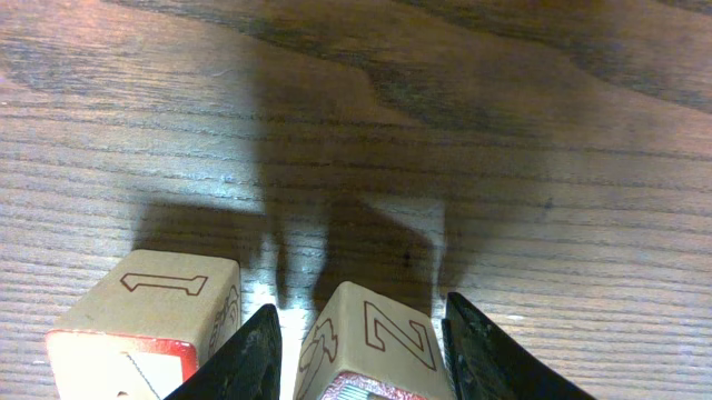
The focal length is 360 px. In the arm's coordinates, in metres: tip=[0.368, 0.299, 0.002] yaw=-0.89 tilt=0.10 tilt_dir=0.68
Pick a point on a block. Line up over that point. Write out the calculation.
Block: at (131, 340)
Going straight down, the gripper lands at: (351, 309)
Offset right in the image ~ -0.043 m
Offset up in the image ~ 0.015 m, ignoring height (the point only appears below the landing spot because of the viewpoint)
Image right, in the arm's axes = (cos(yaw), sin(yaw)) = (cos(-0.89), sin(-0.89)) = (0.629, -0.777)
Image up, in the arm's axes = (-sin(yaw), cos(yaw)) = (0.777, 0.629)
Move = offset right * image right + offset up * image up = -0.043 * (0.629, -0.777) + 0.015 * (0.777, 0.629) = (-0.015, 0.043) m
Target = tip + move = (0.368, 0.299) + (-0.015, 0.043) = (0.353, 0.342) m
Distance to move = sqrt((-0.015)**2 + 0.043**2) = 0.046 m
Lined up before moving (within 0.02 m)? 0.046 >= 0.02, so no
